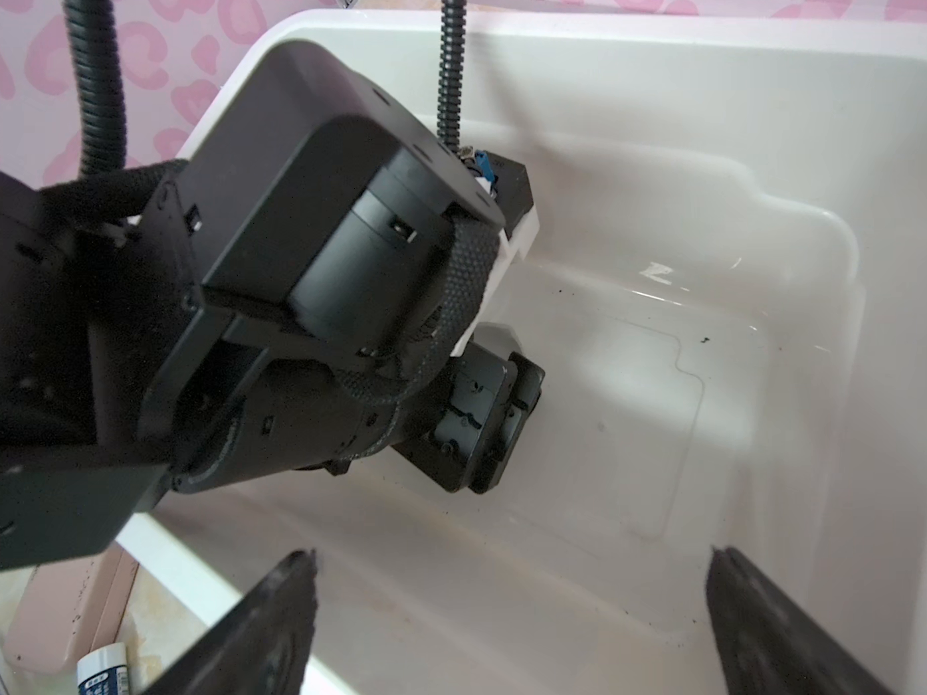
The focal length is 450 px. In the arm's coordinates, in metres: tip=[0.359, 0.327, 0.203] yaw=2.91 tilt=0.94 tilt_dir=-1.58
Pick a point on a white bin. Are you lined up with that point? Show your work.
White bin: pixel (763, 300)
Going straight down, the gripper lands at: (602, 554)
Error right in the image ≈ 0.108 m
Error up in the image ≈ 0.124 m
Image right, in the arm's axes = (cos(yaw), sin(yaw)) = (cos(2.91), sin(2.91)) = (-0.973, 0.230)
Image up, in the arm's axes = (-sin(yaw), cos(yaw)) = (-0.230, -0.973)
Move = error right * image right + error up * image up = 0.108 * (-0.973, 0.230) + 0.124 * (-0.230, -0.973) = (-0.134, -0.096) m
Goal = tip + move = (0.359, 0.327) + (-0.134, -0.096) = (0.225, 0.231) m
Distance to move = sqrt((-0.134)^2 + (-0.096)^2) = 0.165 m
Lined up (within 0.02 m)? 0.165 >= 0.02, so no
